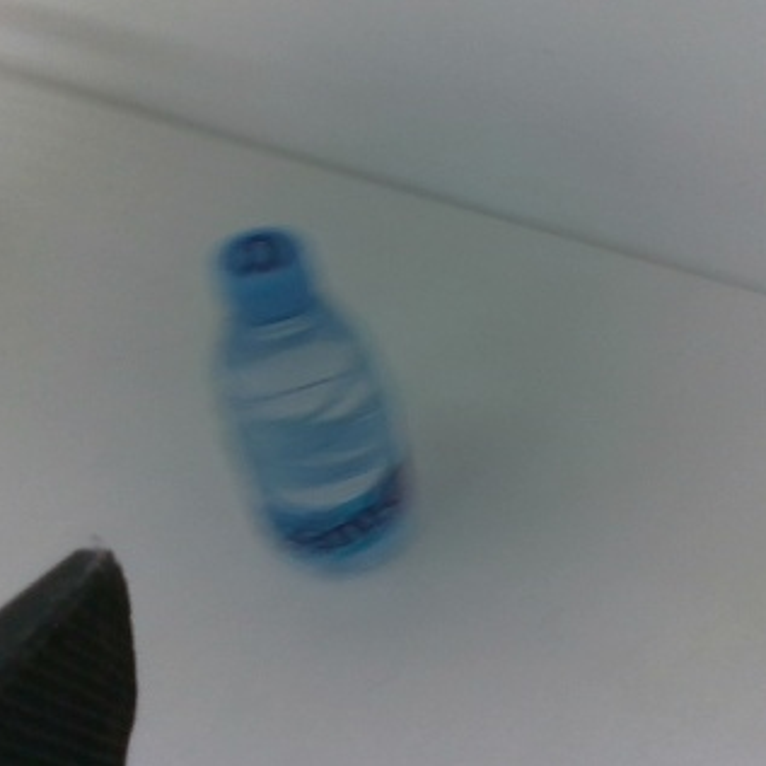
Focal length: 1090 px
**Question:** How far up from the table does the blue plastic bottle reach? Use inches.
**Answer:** 6.4 inches

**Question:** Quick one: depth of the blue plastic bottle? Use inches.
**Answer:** 14.6 inches

